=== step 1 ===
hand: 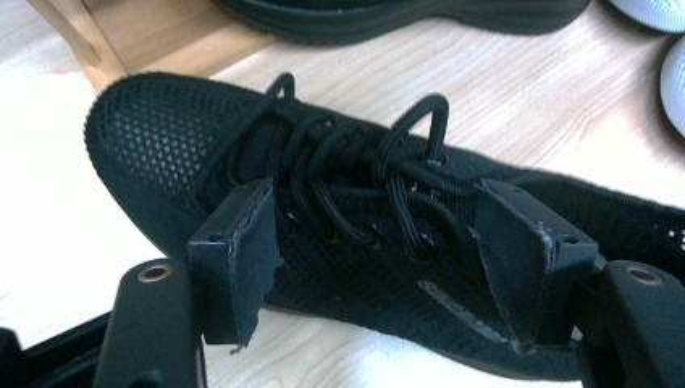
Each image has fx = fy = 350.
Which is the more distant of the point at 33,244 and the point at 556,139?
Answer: the point at 556,139
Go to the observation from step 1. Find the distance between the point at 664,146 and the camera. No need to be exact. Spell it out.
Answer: two hundred thirty-five millimetres
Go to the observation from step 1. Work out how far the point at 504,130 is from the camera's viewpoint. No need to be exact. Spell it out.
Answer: two hundred twenty-nine millimetres
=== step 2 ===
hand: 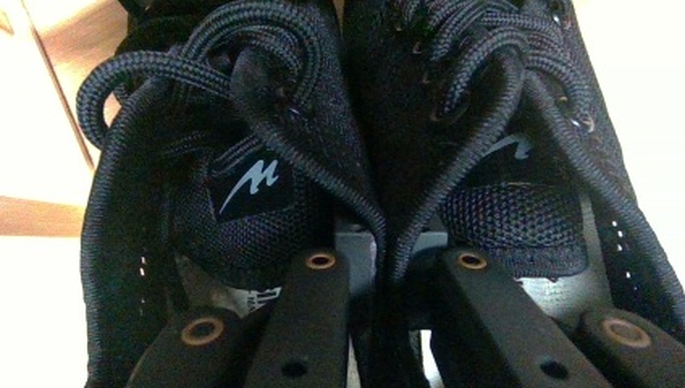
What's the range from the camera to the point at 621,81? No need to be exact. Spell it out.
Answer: one hundred eighty-three millimetres
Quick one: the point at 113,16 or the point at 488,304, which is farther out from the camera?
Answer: the point at 113,16
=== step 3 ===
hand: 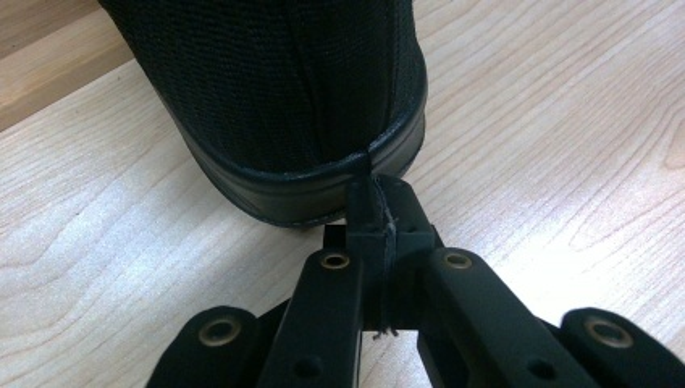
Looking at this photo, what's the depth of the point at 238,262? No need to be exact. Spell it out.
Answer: one hundred thirty-three millimetres
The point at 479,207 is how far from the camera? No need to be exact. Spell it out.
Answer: one hundred forty-one millimetres
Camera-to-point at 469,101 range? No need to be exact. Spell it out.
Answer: one hundred fifty-three millimetres
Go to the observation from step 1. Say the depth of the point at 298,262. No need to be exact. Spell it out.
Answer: one hundred fifty-two millimetres
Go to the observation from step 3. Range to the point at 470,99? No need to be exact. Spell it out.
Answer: one hundred fifty-three millimetres
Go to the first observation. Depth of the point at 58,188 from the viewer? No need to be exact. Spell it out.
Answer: one hundred ninety-eight millimetres
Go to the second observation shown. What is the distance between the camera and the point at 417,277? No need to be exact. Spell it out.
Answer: eighty-three millimetres
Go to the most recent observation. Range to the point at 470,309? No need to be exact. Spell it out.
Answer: fifty-nine millimetres
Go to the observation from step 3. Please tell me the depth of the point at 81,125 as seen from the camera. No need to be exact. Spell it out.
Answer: one hundred forty-four millimetres
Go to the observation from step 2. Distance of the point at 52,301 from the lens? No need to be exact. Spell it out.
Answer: one hundred eighty-nine millimetres
